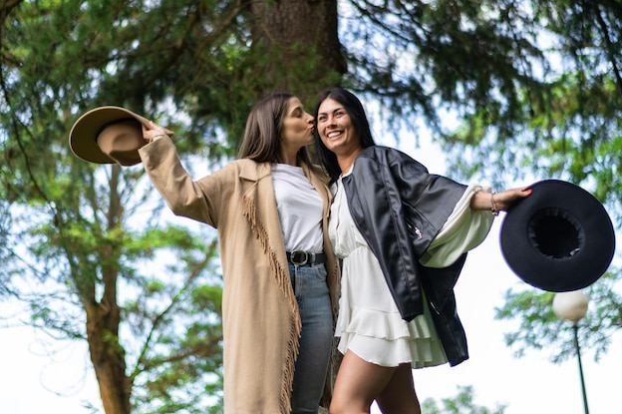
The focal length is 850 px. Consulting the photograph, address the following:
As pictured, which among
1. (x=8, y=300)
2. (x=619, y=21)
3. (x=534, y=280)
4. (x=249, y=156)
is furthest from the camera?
(x=8, y=300)

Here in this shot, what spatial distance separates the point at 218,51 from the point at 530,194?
411cm

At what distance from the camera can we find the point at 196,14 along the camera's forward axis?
247 inches

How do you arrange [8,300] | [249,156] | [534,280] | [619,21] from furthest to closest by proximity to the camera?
[8,300]
[619,21]
[249,156]
[534,280]

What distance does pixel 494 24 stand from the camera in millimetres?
7230

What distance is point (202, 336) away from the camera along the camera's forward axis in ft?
41.7

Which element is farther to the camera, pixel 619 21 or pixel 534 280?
pixel 619 21

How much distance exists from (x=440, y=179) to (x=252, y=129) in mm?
894

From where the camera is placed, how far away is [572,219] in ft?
10.0

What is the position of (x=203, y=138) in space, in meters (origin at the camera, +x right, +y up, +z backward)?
(-1.02, 0.65, -8.02)

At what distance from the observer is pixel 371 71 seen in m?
7.62

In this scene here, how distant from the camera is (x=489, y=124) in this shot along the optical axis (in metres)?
7.91

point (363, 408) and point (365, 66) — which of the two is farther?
point (365, 66)

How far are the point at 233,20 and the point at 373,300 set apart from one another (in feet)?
12.7

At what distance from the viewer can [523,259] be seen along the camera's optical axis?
3.05 metres

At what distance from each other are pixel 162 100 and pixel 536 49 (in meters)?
3.30

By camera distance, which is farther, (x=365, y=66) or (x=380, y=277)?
(x=365, y=66)

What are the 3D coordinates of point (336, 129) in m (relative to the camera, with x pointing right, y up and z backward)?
(0.10, 0.32, -3.47)

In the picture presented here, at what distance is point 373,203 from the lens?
3.20 m

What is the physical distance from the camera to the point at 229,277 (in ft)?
11.1

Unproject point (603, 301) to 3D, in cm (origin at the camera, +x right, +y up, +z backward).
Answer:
(375, -122, -1086)

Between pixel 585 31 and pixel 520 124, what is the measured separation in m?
1.24

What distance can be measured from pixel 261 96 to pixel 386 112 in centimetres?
198
